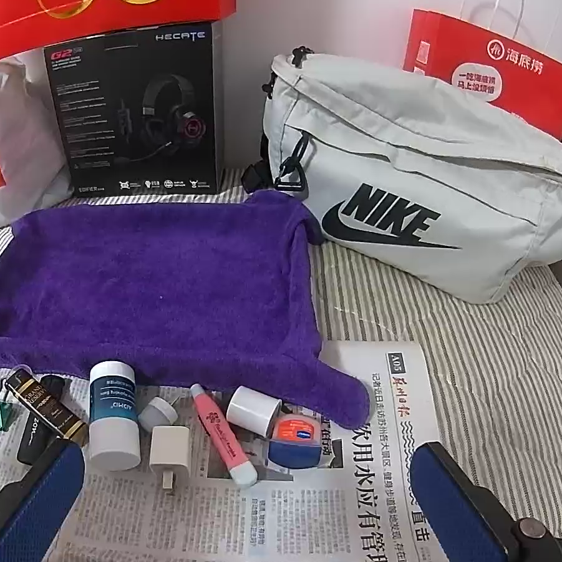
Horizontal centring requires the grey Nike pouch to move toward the left.
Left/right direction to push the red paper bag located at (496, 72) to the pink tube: left.
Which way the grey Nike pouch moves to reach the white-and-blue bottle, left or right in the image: left.
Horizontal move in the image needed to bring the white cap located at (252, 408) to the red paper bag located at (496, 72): right.
